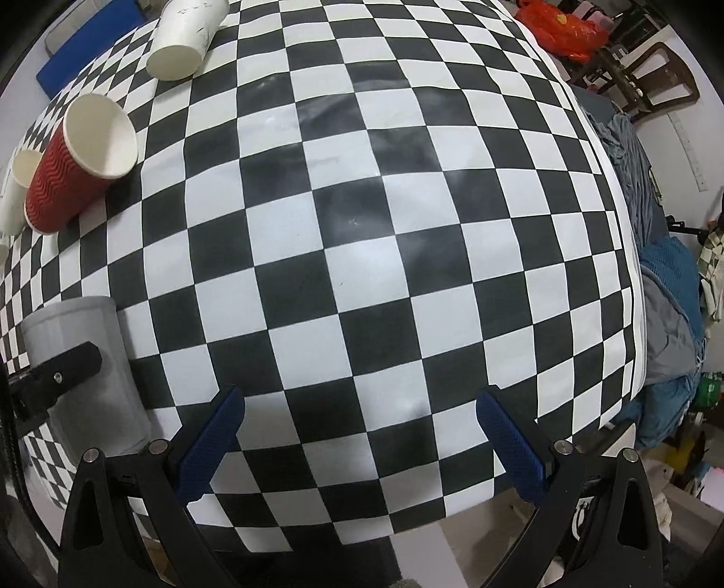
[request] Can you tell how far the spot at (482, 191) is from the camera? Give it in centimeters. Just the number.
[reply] 16.9
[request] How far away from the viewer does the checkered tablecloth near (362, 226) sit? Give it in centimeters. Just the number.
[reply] 16.4
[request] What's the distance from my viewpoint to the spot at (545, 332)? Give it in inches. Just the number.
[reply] 6.9
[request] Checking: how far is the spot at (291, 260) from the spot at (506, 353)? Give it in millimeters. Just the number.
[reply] 154
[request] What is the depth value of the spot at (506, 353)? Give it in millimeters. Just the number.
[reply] 173
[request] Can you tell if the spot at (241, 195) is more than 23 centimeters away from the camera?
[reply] No.
